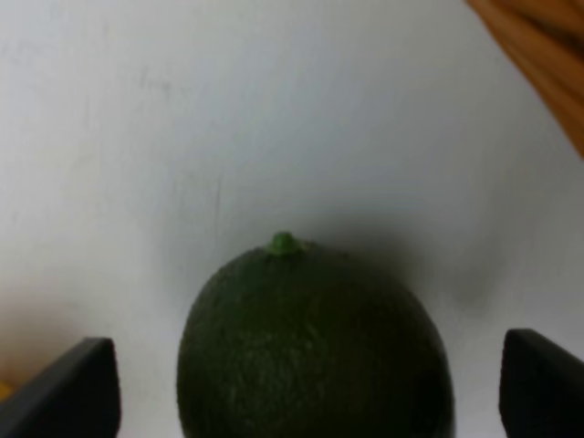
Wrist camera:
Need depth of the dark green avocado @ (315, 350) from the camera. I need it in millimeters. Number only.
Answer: 97
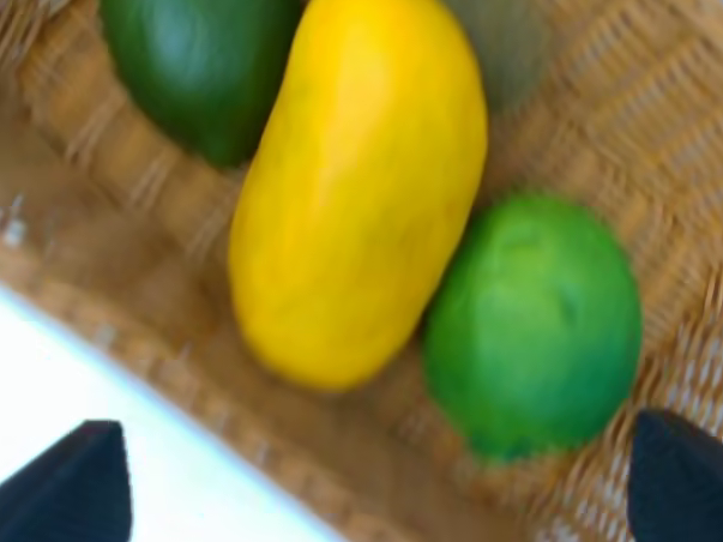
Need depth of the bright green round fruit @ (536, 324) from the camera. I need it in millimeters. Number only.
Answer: 205
